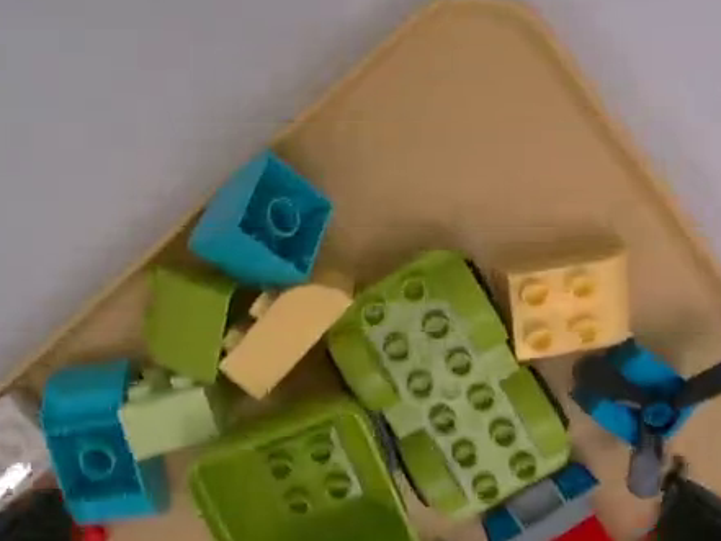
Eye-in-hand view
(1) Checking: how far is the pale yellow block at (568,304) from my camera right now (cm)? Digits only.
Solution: 22.4
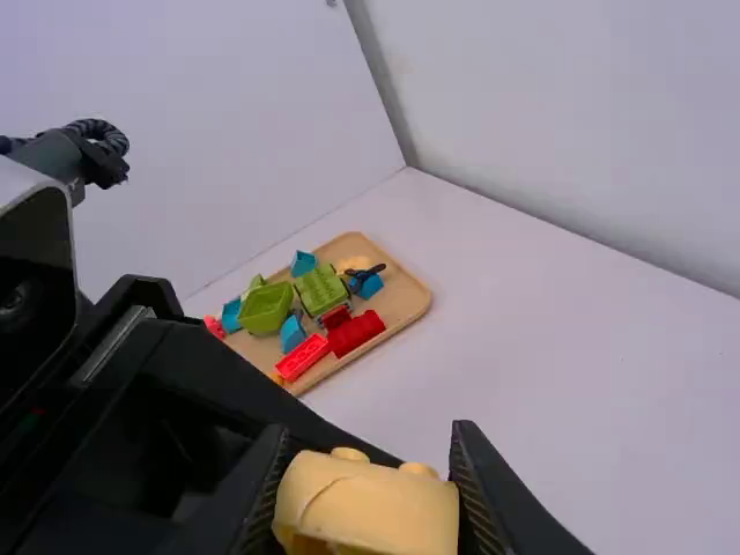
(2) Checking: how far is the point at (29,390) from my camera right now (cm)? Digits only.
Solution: 10.1
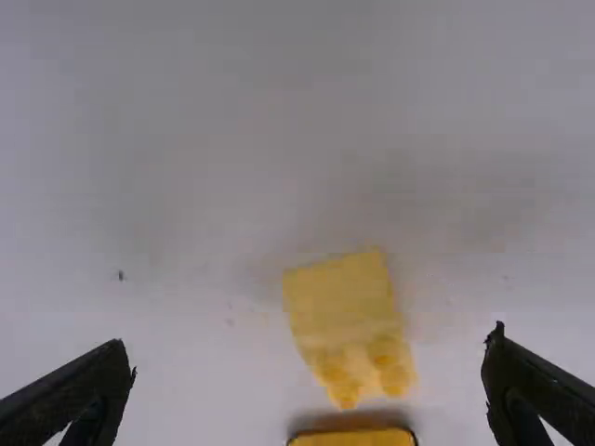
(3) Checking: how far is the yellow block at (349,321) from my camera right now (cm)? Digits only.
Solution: 10.7
